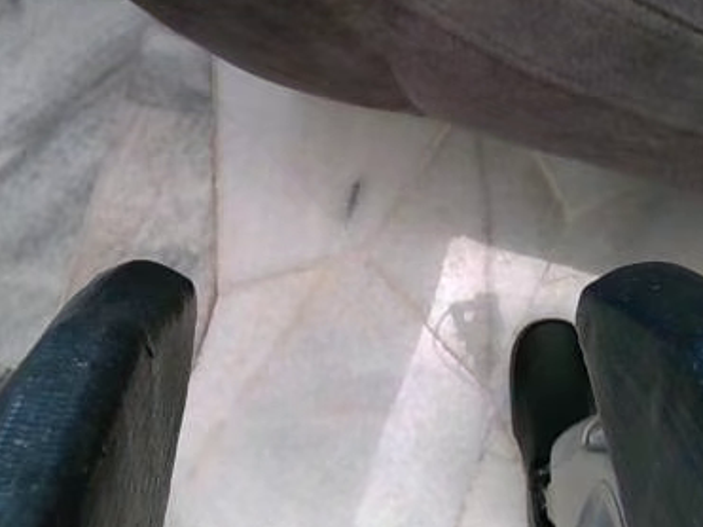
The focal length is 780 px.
[request] I need to know which of the point at x=252, y=258 and the point at x=146, y=319 is farther from the camera.
[reply] the point at x=252, y=258
[request] I need the actual distance from the point at x=252, y=258 to the point at x=287, y=311, not the on-screen one.
[reply] 57 millimeters
[request] What's the depth to the point at x=230, y=482?
[reply] 683 millimeters
[request] how far away is the point at x=307, y=270 from the camera in this shot
[reply] 679 millimeters
[request] Calculate the distance from the point at x=389, y=300 to the point at x=307, y=270.
[reply] 77 millimeters
[request] Between the point at x=146, y=319 and the point at x=186, y=97, how far is it?
[reply] 661 millimeters
